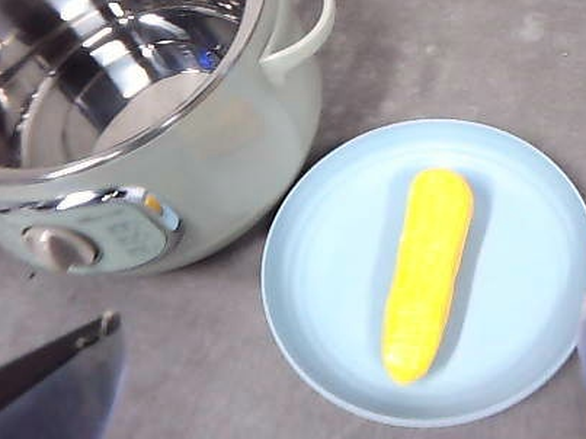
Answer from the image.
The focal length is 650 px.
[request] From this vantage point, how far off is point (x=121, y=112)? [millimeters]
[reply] roughly 523 millimeters
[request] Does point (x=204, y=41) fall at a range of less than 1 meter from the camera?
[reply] yes
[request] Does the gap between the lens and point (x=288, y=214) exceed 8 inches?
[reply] yes
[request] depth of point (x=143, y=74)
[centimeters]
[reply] roughly 52.3 centimeters
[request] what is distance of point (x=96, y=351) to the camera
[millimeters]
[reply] roughly 102 millimeters
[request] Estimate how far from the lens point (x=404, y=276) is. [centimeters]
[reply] roughly 36.5 centimeters
